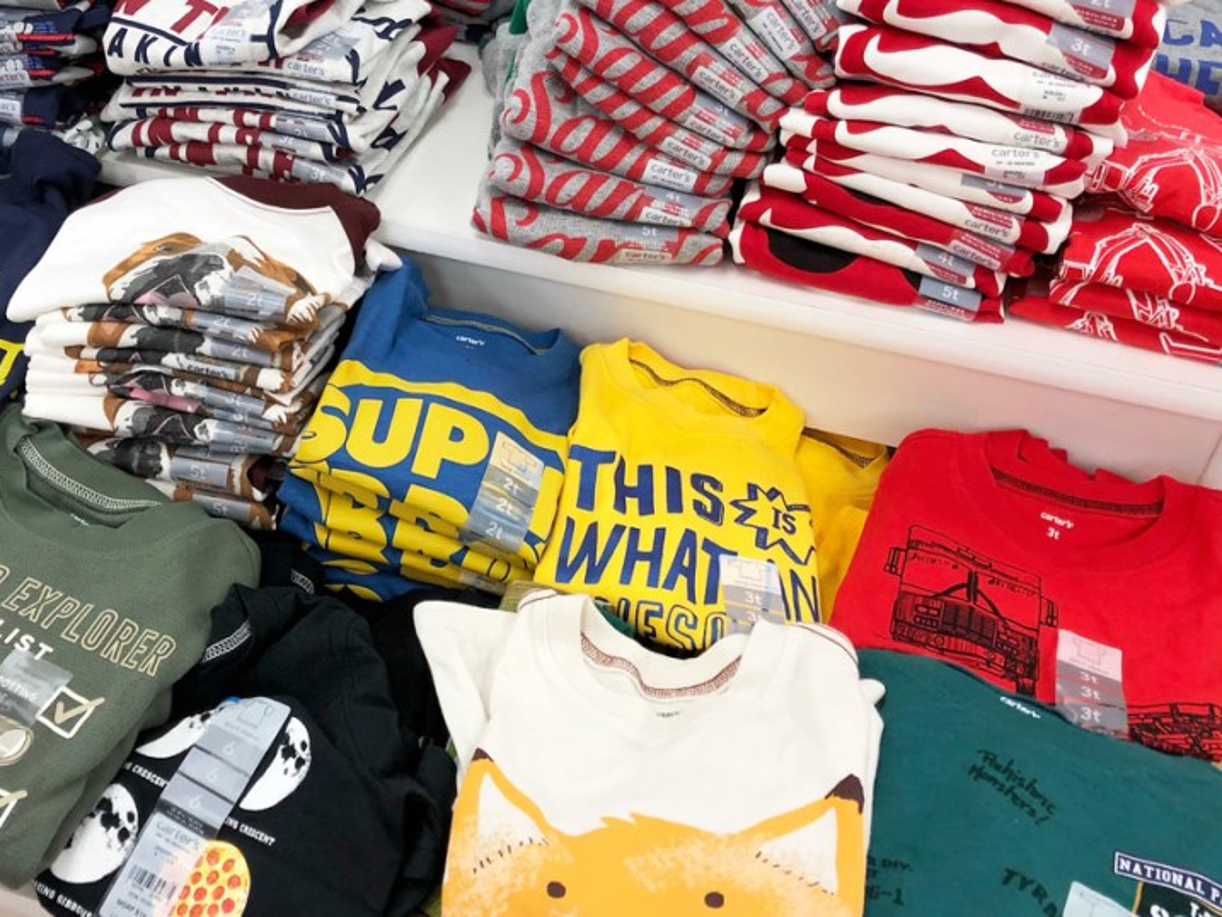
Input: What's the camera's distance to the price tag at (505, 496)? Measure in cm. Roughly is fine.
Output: 100 cm
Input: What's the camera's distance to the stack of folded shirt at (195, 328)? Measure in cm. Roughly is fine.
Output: 99 cm
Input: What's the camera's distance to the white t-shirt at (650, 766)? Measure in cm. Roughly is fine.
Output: 89 cm
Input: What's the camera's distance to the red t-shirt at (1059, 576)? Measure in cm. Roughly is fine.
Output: 100 cm
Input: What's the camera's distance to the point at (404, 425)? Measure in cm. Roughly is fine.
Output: 101 cm
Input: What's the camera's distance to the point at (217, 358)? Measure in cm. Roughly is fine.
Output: 100 cm
